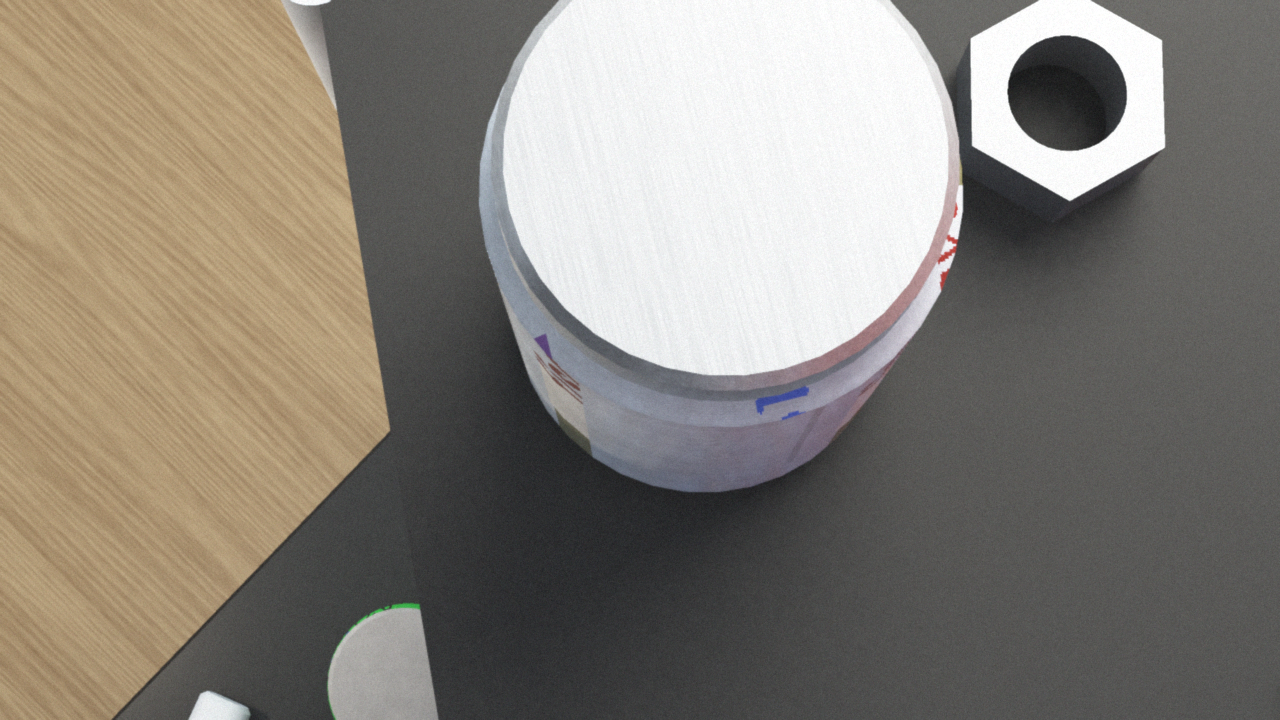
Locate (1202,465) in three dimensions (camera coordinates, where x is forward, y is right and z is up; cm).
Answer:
(44.8, 11.5, -2.2)

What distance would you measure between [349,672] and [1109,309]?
0.53 metres

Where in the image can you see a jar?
(718, 224)

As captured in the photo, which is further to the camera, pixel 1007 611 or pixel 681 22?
pixel 1007 611

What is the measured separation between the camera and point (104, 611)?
1669mm

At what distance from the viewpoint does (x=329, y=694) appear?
3.011ft

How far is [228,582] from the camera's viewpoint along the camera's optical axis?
167.3 cm

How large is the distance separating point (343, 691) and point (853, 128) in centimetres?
63.3

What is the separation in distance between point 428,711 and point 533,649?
48.6cm

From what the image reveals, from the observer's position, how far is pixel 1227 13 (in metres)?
0.46

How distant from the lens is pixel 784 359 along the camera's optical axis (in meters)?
0.32

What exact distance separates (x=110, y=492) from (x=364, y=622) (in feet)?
2.68

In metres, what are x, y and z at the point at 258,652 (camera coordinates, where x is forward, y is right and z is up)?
(1.029, -0.180, -0.138)

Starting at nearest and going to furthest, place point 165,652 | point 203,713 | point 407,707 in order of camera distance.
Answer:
point 407,707 < point 203,713 < point 165,652

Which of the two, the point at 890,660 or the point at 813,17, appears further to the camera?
the point at 890,660

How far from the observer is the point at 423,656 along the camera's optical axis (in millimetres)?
919

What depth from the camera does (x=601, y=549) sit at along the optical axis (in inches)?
17.52

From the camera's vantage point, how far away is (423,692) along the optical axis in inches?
36.08
